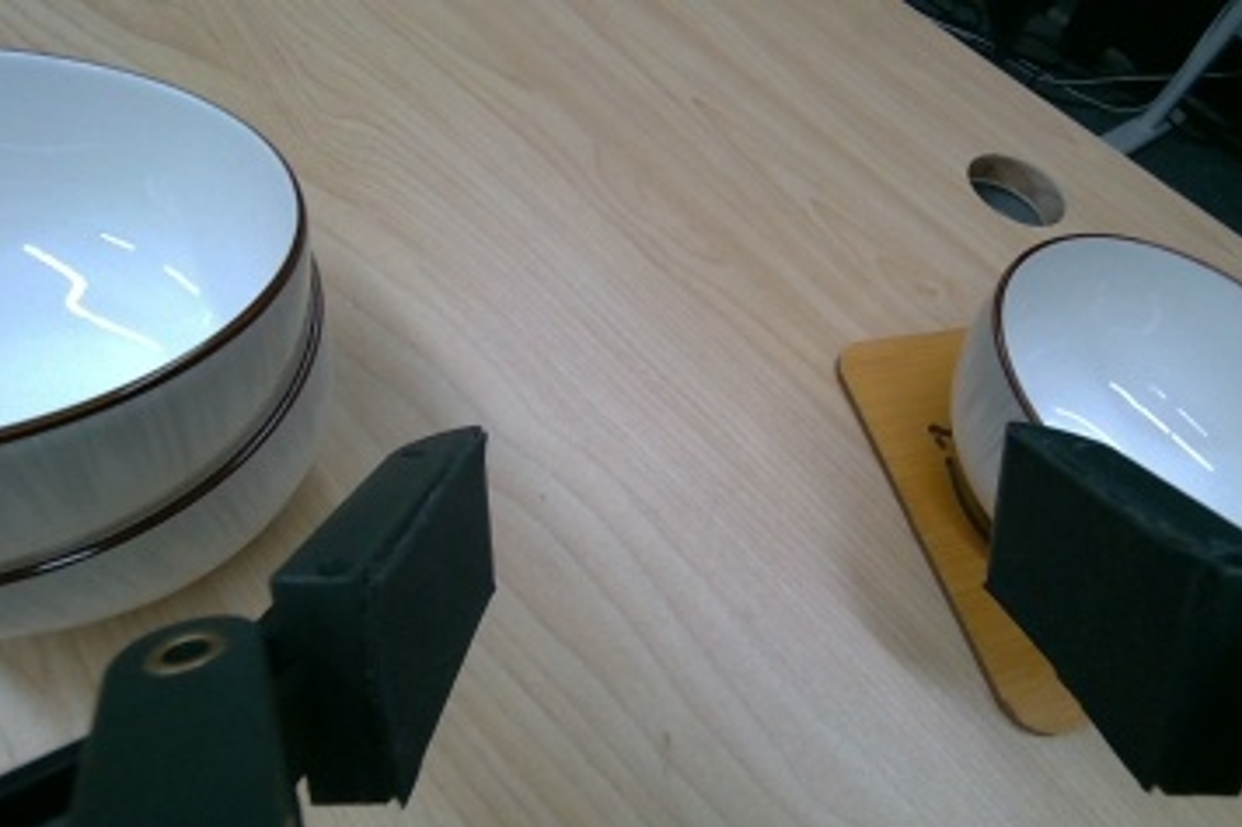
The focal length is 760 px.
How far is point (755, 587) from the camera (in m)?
0.220
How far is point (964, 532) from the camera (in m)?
0.240
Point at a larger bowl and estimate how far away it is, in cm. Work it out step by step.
Location: (134, 165)
Endpoints: (130, 75), (130, 605)
Size in pixels = 605 - 75 = 530 px
Physical size ≈ 11.5 cm
Distance = focal length × physical size / size in pixels = 760 × 11.5 / 530 = 16.5 cm
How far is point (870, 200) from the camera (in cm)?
32.9
